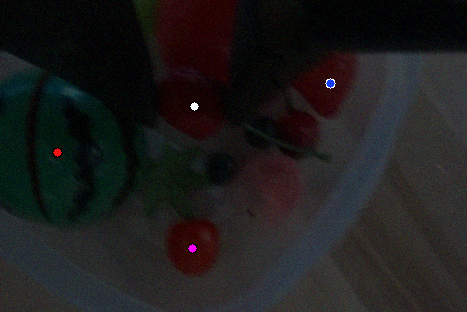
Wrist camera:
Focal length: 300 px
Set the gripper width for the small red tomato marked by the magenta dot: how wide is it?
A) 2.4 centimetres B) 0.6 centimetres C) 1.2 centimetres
A
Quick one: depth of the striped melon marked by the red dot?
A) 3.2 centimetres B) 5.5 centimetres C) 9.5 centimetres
C
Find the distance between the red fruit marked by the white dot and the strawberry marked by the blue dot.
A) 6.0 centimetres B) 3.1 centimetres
A
